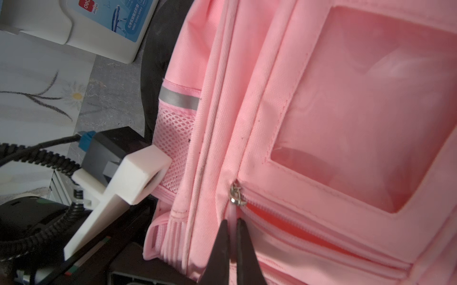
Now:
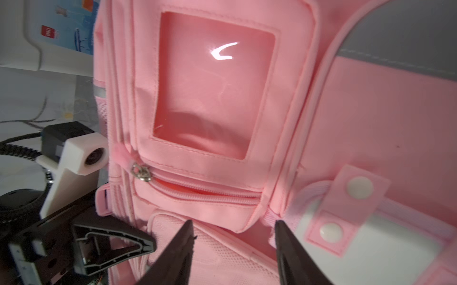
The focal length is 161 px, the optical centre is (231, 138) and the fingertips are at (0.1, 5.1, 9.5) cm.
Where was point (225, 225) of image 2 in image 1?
out of view
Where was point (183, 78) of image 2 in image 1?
[325, 95]
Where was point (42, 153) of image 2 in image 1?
[81, 166]
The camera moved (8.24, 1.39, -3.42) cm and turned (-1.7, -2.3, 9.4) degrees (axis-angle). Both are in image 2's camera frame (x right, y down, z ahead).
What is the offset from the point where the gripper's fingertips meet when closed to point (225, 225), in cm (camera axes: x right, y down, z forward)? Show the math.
Match in image 1: out of view, so can't triangulate
Estimated depth ~ 12.7 cm
Right of the camera ~ -0.5 cm
Down from the camera ~ 6.4 cm
From the fingertips = (right, down, depth) - fingertips = (-0.5, 6.4, 12.7) - (0.1, 5.1, 9.5) = (-0.6, 1.3, 3.2) cm
Between the fingers? no
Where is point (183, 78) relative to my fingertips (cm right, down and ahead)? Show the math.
Match in image 1: (325, 95)
Lens distortion: small
With the camera's turn undone = (325, 95) rotated by (1.7, 2.3, -9.4) degrees = (326, 73)
Disparity in x = 326 - 183 = 143 px
Pixels from centre = 326 - 231 = 95 px
Depth = (focal length * move right - pixels from centre * move ahead) / disparity = (161 * 8.24 - 95 * (-3.42)) / 143 = (1326.64 - (-324.9)) / 143 = 1651.54 / 143 = 11.5 cm
Right of the camera ~ -3.5 cm
Down from the camera ~ -4.1 cm
From the fingertips = (right, down, depth) - fingertips = (-3.5, -4.1, 11.5) - (0.1, 5.1, 9.5) = (-3.6, -9.2, 2.0) cm
Between the fingers? no
